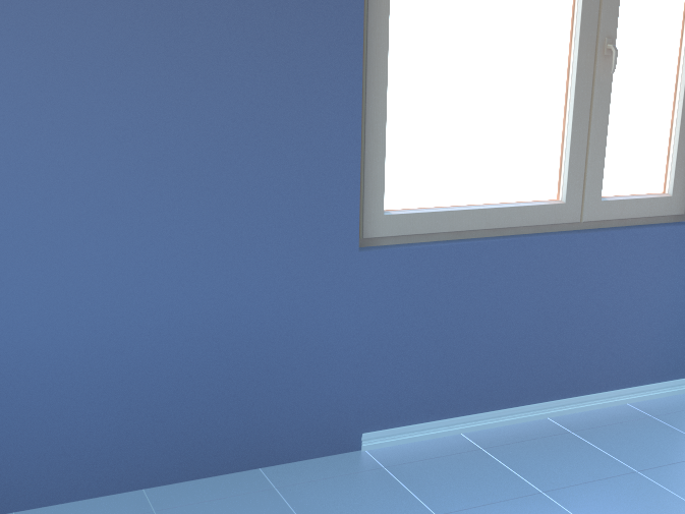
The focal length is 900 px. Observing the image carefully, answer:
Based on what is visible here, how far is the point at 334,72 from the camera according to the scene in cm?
280

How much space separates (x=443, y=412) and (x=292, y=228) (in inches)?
36.4

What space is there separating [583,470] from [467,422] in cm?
47

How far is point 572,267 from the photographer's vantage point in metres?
3.35

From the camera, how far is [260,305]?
2.86 metres

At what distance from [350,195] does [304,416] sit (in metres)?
0.75

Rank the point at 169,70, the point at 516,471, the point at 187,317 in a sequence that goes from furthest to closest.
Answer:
the point at 516,471, the point at 187,317, the point at 169,70

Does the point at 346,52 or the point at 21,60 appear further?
the point at 346,52

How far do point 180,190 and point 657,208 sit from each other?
189cm

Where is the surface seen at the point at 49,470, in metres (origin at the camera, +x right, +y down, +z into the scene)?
(-0.88, 0.64, 2.69)

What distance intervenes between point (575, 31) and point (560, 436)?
4.75 ft

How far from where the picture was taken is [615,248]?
341 cm

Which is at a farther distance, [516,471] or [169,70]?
[516,471]

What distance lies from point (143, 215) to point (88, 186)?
0.18 meters

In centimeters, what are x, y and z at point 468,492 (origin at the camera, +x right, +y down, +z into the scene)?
(40, 75, 284)

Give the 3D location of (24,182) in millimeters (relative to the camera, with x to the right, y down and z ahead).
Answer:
(-872, -203, 2494)

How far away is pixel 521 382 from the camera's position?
3.37 m

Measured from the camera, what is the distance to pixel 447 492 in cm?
284

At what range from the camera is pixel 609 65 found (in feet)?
10.7

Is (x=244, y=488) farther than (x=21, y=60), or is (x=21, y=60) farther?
(x=244, y=488)

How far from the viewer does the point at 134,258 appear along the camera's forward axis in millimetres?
2663

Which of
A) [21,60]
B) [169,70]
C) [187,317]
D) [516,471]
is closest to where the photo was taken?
[21,60]

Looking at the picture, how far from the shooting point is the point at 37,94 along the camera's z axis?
2.46 m
